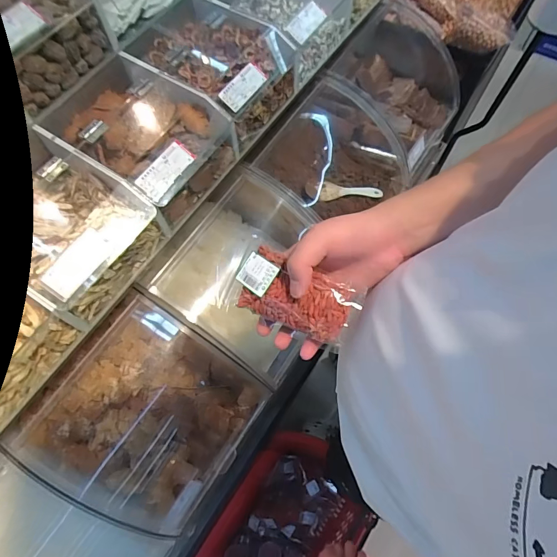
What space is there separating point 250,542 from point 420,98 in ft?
4.324

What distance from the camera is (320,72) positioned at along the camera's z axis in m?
0.875

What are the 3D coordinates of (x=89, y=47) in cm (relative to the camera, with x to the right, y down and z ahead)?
(-30.9, -37.6, 63.9)

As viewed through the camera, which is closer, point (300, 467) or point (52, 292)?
point (52, 292)

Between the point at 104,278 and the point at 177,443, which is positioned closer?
the point at 104,278

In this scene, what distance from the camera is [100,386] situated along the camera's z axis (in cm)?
68.1

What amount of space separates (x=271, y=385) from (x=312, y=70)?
65.1 cm

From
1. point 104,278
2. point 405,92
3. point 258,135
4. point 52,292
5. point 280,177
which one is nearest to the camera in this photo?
point 52,292

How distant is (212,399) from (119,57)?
64.2cm

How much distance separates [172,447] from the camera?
0.727m

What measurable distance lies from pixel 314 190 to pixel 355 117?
0.257 meters

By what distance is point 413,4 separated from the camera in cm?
94.9

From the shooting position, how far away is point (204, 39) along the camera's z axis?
0.726 m

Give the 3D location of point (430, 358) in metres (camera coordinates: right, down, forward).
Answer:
(0.099, 0.052, 0.254)

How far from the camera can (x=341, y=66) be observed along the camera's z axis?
1.128m

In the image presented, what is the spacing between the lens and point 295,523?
1.149 metres

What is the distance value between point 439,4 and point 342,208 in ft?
1.797

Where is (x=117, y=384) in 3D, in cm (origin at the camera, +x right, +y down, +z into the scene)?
(-27.8, 18.3, 67.6)

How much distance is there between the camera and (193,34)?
737mm

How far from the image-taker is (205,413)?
2.473 ft

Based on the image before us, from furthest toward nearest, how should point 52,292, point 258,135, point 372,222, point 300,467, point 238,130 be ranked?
point 300,467, point 258,135, point 238,130, point 52,292, point 372,222

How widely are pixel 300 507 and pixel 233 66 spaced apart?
116.3 centimetres

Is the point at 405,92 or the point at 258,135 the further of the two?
the point at 405,92
